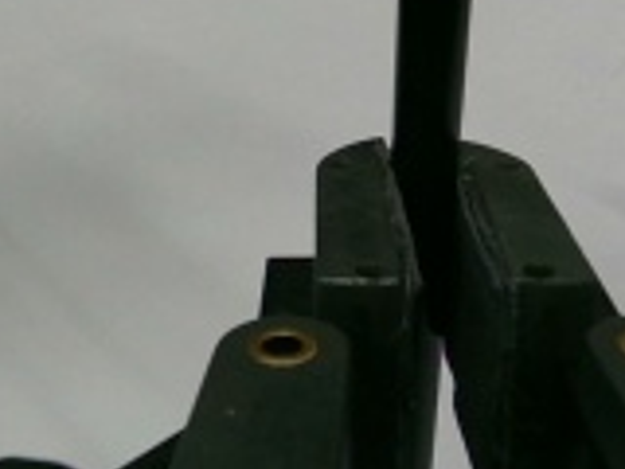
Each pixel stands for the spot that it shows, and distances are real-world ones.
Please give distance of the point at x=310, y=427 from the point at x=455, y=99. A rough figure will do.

4 centimetres.

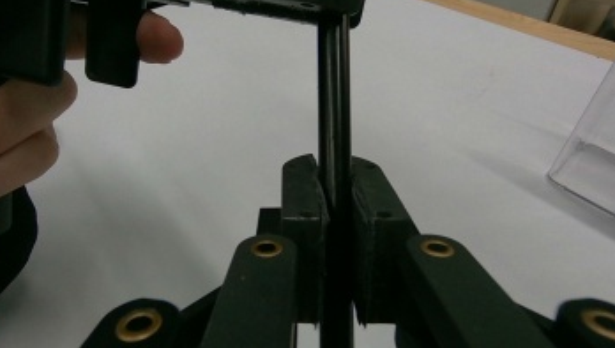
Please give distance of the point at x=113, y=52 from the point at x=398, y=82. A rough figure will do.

26 centimetres.

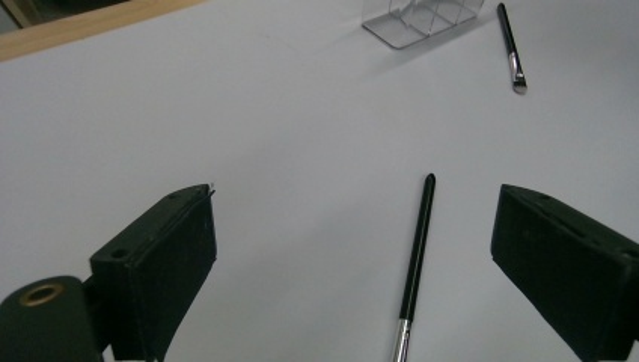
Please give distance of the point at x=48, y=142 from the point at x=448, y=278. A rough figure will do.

29 centimetres.

